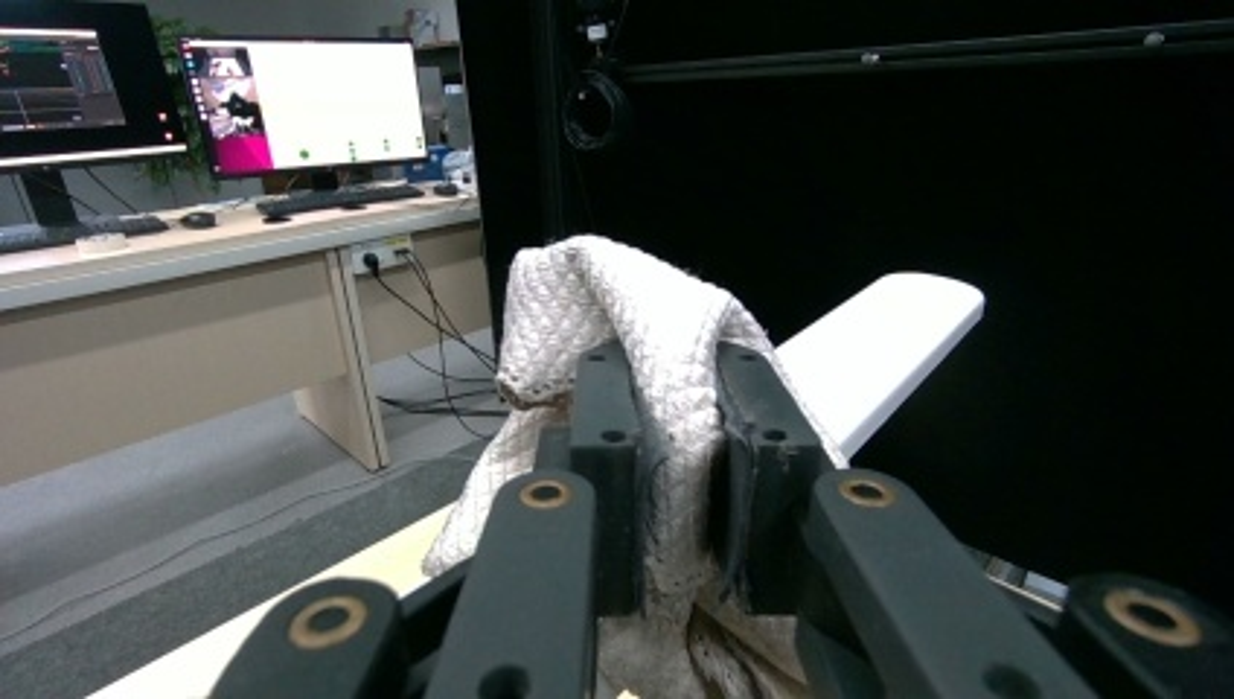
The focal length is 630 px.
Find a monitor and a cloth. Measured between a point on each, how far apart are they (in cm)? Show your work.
Monitor: at (307, 103), depth ≈ 180.3 cm
Cloth: at (673, 327), depth ≈ 9.9 cm
Gap across the image ≈ 114.5 cm
Depth gap = 180.3 - 9.9 = 170.4 cm
Total distance = sqrt(gap across the image^2 + depth gap^2) = sqrt(114.5^2 + 170.4^2) = 205.3 cm
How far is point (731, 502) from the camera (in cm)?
8.4
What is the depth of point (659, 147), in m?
1.41
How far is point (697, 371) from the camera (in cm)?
9.3
